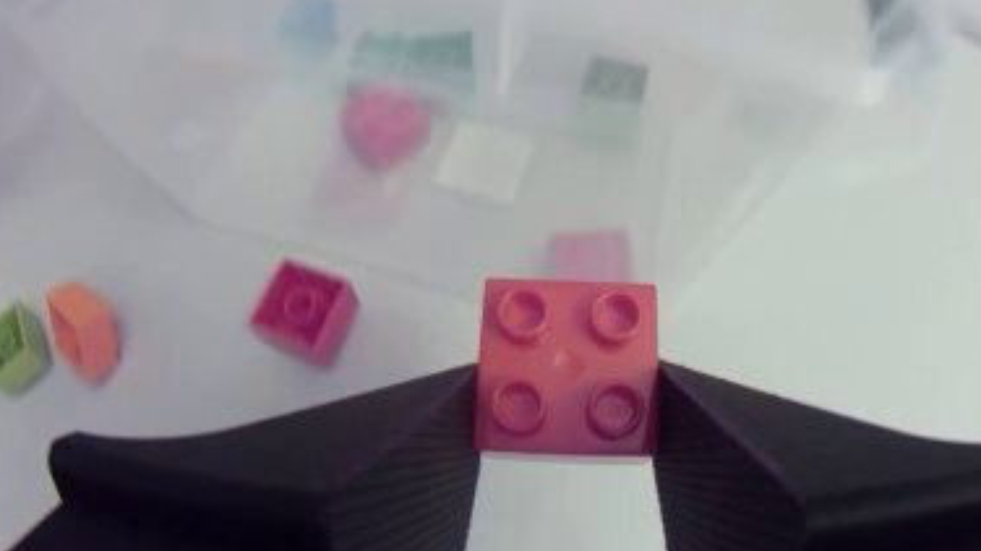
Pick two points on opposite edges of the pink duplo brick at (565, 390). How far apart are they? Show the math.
Real size: about 2.9 cm
Endpoints: (563, 456), (571, 281)
Size in pixels = sqrt((571 - 563)^2 + (456 - 281)^2) = 175 px
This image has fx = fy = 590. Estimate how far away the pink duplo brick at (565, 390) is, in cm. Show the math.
Depth = focal length * real size / size in pixels = 590 * 2.9 / 175 = 9.8 cm
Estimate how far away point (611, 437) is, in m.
0.09
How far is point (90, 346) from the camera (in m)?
0.18
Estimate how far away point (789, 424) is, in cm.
6.2
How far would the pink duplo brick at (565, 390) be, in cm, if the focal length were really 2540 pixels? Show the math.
Depth = focal length * real size / size in pixels = 2540 * 2.9 / 175 = 42.1 cm
